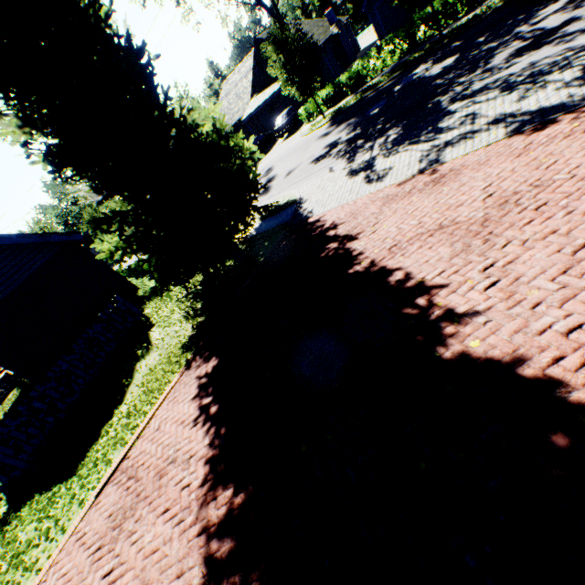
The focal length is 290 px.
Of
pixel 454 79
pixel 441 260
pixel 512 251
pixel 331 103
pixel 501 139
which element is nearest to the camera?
pixel 512 251

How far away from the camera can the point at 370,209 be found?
28.3 feet

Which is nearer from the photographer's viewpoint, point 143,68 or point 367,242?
point 367,242

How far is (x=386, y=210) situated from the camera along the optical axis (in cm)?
798

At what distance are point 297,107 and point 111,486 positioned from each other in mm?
30662

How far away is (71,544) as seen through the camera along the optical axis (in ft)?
17.5

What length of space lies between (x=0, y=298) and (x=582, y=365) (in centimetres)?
1542

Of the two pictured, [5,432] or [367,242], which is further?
[5,432]

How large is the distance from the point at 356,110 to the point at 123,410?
19535 mm

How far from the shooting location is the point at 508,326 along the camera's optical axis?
11.7ft

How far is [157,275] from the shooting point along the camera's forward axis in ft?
32.3

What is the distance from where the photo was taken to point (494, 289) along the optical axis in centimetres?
409

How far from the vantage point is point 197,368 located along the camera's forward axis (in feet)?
24.3

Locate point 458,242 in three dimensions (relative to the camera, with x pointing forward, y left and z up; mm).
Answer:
(5281, -2995, 899)

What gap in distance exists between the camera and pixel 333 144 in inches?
630

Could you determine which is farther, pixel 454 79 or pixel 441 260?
pixel 454 79

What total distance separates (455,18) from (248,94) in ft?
83.0

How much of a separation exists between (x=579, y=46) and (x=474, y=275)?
8539 mm

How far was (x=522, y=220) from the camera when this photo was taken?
4777 mm

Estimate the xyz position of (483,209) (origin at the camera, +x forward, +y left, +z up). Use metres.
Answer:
(5.59, -3.64, 1.58)

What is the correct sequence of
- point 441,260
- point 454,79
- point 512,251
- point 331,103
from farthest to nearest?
point 331,103 → point 454,79 → point 441,260 → point 512,251

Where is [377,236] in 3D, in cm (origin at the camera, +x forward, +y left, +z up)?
(718, -210, 138)

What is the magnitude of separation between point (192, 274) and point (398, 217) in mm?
7156
